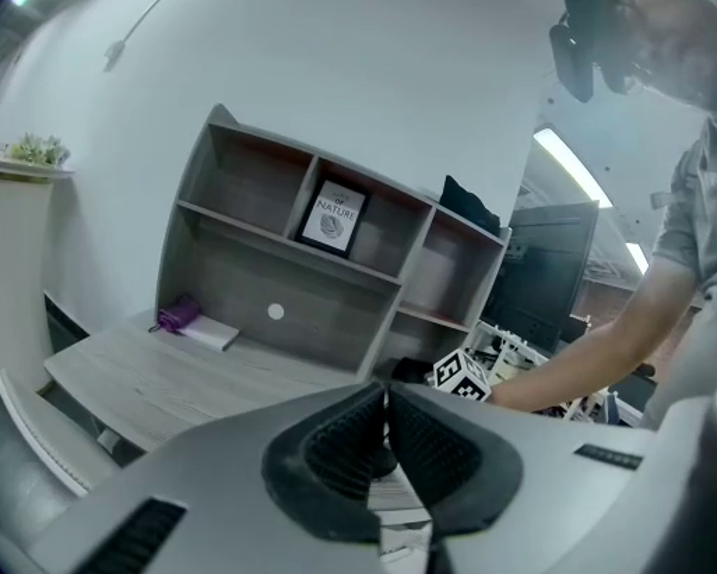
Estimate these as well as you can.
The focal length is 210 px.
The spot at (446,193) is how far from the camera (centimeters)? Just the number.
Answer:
53.6
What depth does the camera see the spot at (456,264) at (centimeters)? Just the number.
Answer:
65.0
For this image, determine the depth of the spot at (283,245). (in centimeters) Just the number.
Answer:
58.7
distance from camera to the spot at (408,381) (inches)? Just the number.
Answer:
22.8
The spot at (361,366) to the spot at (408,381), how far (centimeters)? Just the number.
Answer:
14.9
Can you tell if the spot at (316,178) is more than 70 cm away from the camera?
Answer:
No.
